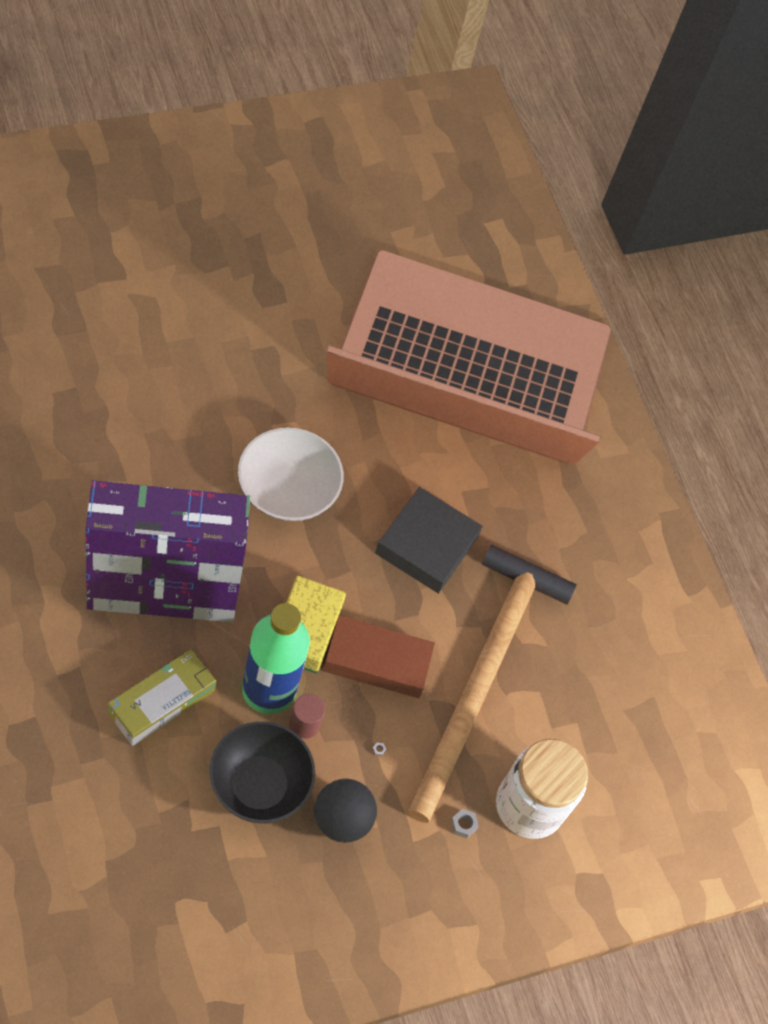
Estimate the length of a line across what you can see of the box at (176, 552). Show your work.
Actual size ≈ 16.1 cm
Edges: (86, 544), (243, 559)
Size in pixels = √((243 − 86)² + (559 − 544)²) = 158 px
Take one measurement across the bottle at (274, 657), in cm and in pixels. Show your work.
Actual size ≈ 5.8 cm
Edges: (249, 651), (303, 665)
Size in pixels = √((303 − 249)² + (665 − 651)²) = 56 px
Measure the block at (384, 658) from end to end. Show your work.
Actual size ≈ 11.1 cm
Edges: (331, 643), (427, 670)
Size in pixels = √((427 − 331)² + (670 − 643)²) = 100 px
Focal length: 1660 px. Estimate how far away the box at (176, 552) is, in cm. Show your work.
Depth = focal length × actual size ÷ size in pixels = 1660 × 16.1 ÷ 158 = 169.2 cm
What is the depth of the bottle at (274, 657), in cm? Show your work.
Depth = focal length × actual size ÷ size in pixels = 1660 × 5.8 ÷ 56 = 171.9 cm
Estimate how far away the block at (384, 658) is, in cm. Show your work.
Depth = focal length × actual size ÷ size in pixels = 1660 × 11.1 ÷ 100 = 184.3 cm
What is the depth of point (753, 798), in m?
1.86
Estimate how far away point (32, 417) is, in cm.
195.2
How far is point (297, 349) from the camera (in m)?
2.05
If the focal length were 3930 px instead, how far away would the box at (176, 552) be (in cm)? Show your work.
Depth = focal length × actual size ÷ size in pixels = 3930 × 16.1 ÷ 158 = 400.5 cm
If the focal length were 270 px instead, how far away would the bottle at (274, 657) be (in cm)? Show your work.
Depth = focal length × actual size ÷ size in pixels = 270 × 5.8 ÷ 56 = 28.0 cm
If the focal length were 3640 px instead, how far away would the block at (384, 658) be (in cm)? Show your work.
Depth = focal length × actual size ÷ size in pixels = 3640 × 11.1 ÷ 100 = 404.0 cm
